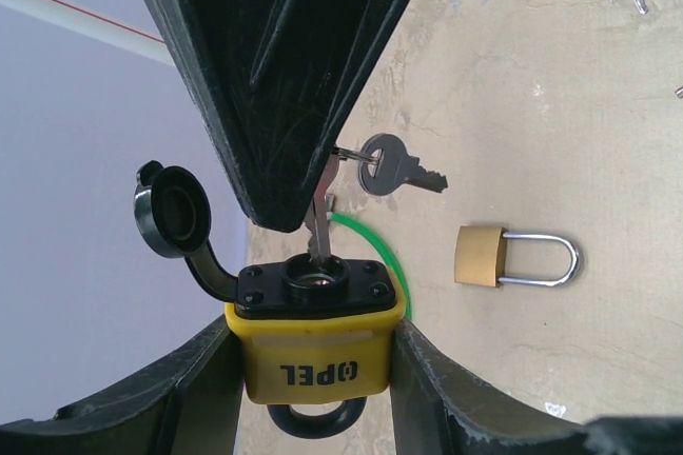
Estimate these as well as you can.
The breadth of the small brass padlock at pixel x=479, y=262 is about 4.7 centimeters.
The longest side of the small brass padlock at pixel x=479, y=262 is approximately 11.1 centimeters.
